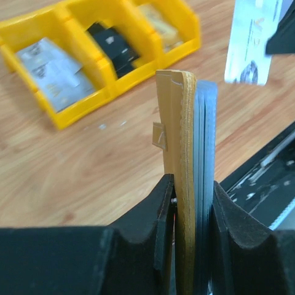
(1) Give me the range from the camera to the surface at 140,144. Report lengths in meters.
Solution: It's about 0.534 metres away.
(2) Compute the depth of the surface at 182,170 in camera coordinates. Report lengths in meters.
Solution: 0.091 metres.
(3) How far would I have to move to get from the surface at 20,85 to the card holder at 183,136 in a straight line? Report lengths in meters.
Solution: Somewhere around 0.502 metres.
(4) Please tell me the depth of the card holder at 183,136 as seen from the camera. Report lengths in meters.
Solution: About 0.089 metres from the camera.
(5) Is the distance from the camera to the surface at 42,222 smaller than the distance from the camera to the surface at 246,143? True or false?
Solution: true
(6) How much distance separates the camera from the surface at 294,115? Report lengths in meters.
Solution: Roughly 0.653 metres from the viewpoint.
